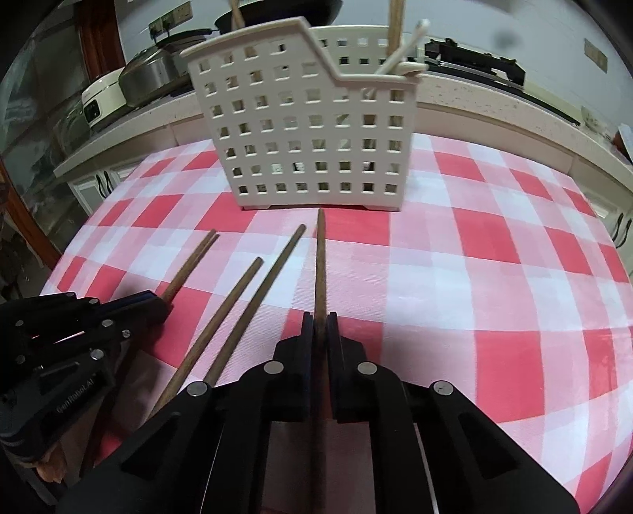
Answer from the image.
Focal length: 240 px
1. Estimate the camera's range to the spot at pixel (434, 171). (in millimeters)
roughly 227 millimeters
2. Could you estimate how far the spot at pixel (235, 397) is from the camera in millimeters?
roughly 64 millimeters
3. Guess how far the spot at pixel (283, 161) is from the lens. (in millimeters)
roughly 166 millimeters
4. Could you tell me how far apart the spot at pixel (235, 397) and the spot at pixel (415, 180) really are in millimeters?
roughly 231 millimeters
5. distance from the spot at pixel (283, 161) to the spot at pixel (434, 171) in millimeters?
roughly 163 millimeters
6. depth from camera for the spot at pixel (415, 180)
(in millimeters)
roughly 218 millimeters
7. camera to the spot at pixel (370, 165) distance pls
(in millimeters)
roughly 165 millimeters
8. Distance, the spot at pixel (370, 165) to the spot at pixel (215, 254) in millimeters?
roughly 135 millimeters
